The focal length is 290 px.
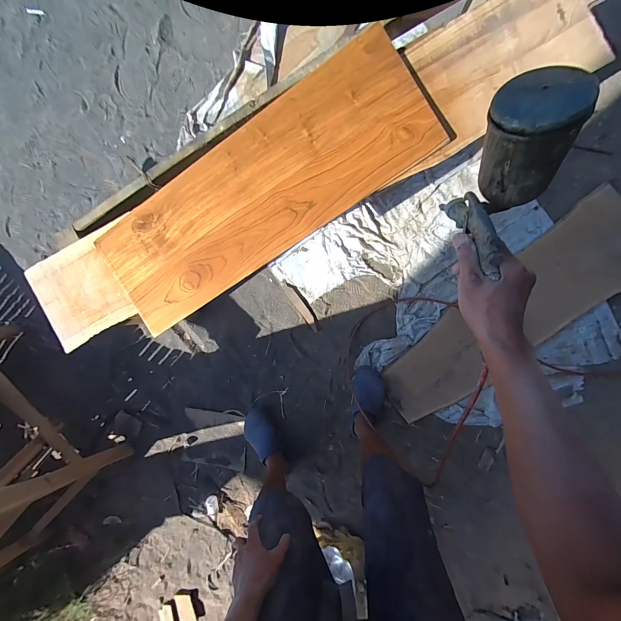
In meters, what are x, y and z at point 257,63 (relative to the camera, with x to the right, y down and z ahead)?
(-0.173, -0.802, 0.949)

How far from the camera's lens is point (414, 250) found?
0.983m

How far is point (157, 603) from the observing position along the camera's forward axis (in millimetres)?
1257

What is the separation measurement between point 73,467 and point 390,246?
134.0 cm

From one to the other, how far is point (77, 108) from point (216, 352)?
1.007m

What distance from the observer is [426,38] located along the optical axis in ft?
1.740

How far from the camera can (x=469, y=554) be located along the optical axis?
1.031 m

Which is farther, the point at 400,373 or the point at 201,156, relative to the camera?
the point at 400,373

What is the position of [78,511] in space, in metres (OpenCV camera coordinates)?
(-0.990, 0.855, 1.243)

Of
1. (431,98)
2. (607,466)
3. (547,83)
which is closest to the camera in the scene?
(547,83)

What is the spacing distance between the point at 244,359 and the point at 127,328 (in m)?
0.468

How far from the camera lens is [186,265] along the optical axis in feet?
2.062

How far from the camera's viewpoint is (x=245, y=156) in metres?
0.586

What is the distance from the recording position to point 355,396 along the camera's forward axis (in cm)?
101.6

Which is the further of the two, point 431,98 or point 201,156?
point 201,156

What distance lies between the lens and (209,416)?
1.154 m

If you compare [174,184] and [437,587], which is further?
[174,184]

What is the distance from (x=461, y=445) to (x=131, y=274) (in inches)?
46.45

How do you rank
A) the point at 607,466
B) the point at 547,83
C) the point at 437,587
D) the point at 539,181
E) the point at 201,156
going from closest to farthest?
the point at 547,83
the point at 539,181
the point at 437,587
the point at 201,156
the point at 607,466

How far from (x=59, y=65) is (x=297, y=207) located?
46.20 inches

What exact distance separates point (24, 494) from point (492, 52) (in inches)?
63.98

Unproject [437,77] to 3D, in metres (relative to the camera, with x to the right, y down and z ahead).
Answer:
(0.234, -0.429, 0.537)

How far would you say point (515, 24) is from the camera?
510 mm
